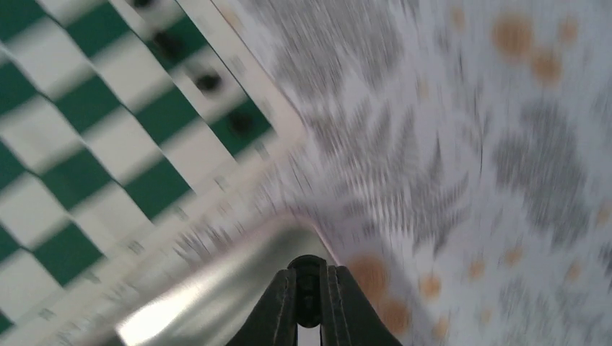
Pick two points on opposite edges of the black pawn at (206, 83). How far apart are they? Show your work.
Actual size ≈ 1.8 cm
Edges: (197, 88), (220, 77)
Size in the image = √((220 − 197)² + (88 − 77)²) = 25 px
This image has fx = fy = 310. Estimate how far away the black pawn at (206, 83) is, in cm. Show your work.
Depth = focal length × actual size ÷ size in the image = 310 × 1.8 ÷ 25 = 22.3 cm
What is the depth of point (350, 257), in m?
0.242
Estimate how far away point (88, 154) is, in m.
0.213
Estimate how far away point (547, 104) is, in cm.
26.5
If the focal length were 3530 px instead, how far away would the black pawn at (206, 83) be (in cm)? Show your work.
Depth = focal length × actual size ÷ size in the image = 3530 × 1.8 ÷ 25 = 254.2 cm
